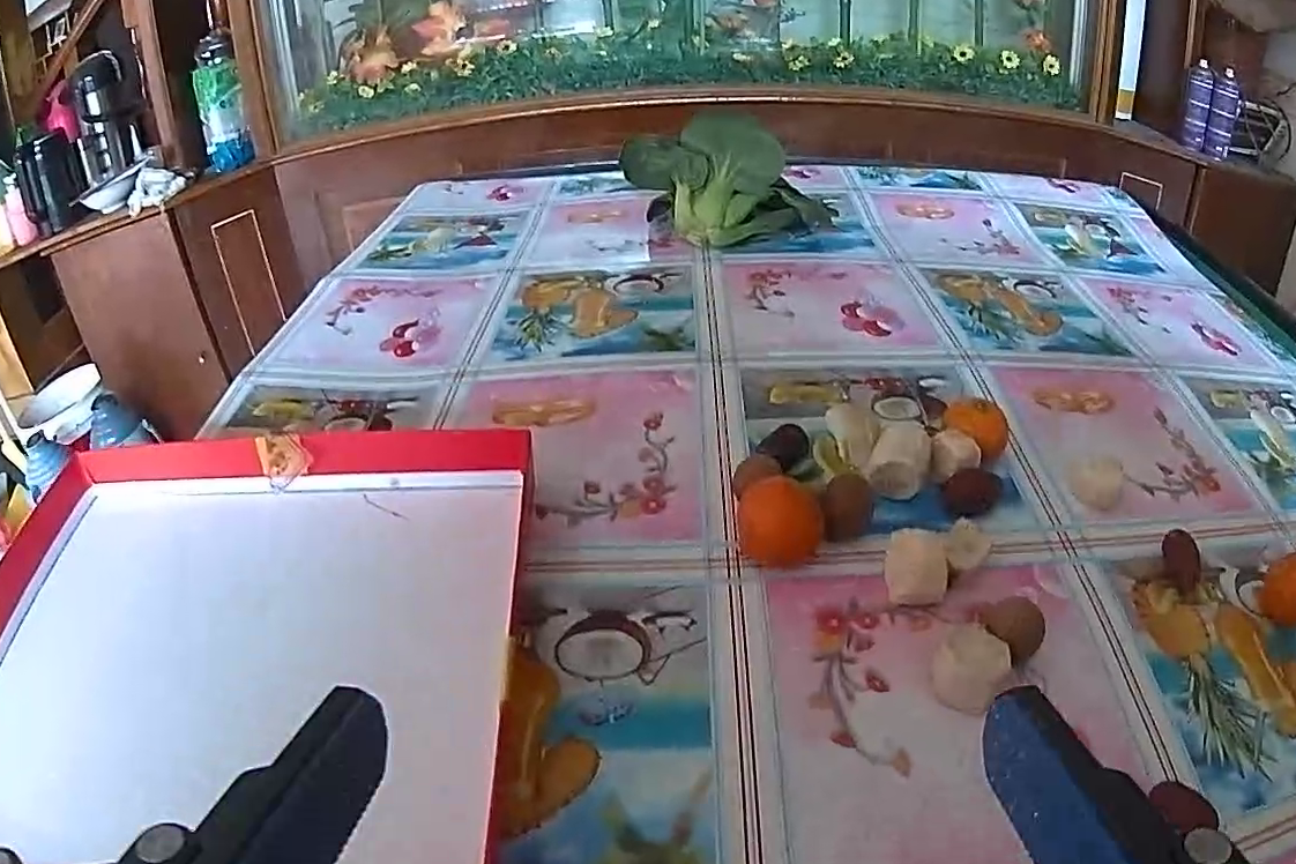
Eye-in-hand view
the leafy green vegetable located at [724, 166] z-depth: 18.6 inches
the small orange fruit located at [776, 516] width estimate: 1.2 inches
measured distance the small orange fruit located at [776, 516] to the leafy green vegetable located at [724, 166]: 12.9 inches
